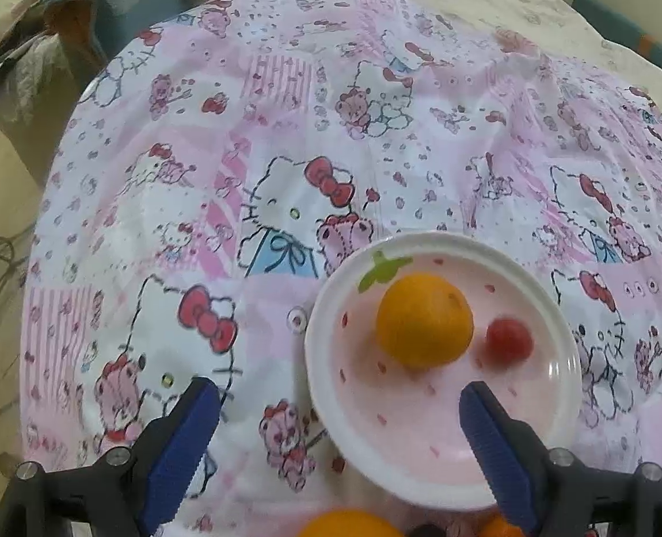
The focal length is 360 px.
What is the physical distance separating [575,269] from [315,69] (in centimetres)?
37.4

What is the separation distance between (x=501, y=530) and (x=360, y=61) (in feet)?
1.604

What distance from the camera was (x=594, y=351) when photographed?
0.726 feet

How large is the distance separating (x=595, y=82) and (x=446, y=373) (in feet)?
2.487

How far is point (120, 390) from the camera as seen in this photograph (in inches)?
7.11

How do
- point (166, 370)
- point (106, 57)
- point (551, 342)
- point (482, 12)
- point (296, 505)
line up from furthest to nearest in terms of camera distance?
point (482, 12)
point (106, 57)
point (551, 342)
point (166, 370)
point (296, 505)

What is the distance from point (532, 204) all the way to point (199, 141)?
333mm

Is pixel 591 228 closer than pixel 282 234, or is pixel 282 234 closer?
pixel 282 234

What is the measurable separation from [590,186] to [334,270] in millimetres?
335

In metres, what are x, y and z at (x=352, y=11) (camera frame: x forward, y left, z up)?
(0.467, -0.031, 0.420)

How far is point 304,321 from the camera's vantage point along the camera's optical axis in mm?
227

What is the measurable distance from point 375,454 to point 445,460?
0.164ft

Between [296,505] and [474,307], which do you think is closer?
[296,505]

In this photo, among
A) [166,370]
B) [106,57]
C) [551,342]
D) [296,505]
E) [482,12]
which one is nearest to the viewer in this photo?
[296,505]

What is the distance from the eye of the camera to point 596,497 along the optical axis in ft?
0.159

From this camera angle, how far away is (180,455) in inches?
2.98

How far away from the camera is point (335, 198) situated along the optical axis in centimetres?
29.0

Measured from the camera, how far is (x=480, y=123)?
0.363 m

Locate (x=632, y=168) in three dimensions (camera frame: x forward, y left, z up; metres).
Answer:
(0.346, -0.418, 0.149)

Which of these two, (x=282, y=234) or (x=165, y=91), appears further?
(x=165, y=91)

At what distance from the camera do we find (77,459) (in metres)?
0.165

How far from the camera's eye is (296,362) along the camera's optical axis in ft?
0.687

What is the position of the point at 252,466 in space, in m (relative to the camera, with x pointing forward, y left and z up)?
(0.175, 0.045, -0.112)
